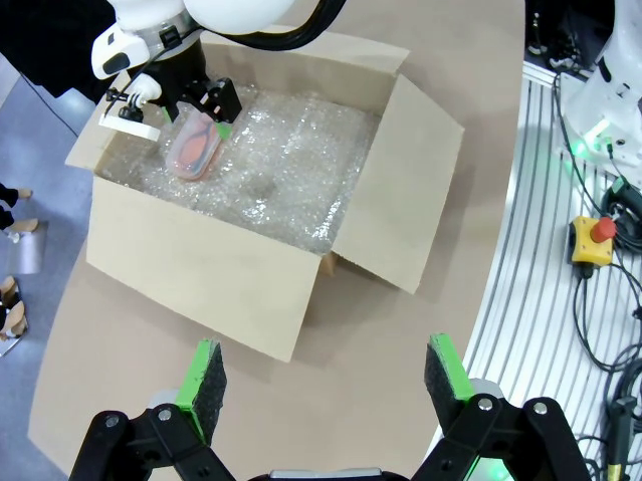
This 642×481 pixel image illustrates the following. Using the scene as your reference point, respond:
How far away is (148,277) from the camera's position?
426mm

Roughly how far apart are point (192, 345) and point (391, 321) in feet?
0.853

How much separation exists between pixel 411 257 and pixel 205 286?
0.237 meters

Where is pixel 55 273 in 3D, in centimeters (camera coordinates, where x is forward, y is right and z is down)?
(155.3, -139.0, 16.9)

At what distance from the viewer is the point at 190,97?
0.409m

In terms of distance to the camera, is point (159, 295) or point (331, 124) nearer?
point (159, 295)

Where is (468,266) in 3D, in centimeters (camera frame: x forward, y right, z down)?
(44.2, 19.0, 3.3)

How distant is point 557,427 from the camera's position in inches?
2.98

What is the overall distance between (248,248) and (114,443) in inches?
12.12

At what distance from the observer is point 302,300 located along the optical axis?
37.6 centimetres

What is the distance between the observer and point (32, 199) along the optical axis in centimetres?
172.3

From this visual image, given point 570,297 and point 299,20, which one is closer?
point 570,297

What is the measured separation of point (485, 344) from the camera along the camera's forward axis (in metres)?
0.545

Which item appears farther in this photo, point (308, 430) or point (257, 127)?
point (257, 127)

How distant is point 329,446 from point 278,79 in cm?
51.1

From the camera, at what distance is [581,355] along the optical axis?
0.510m

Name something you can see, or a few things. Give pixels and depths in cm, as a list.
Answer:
- yellow emergency-stop box (593,244): 51.2 cm
- case (192,147): 50.3 cm

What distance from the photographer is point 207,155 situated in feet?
1.636
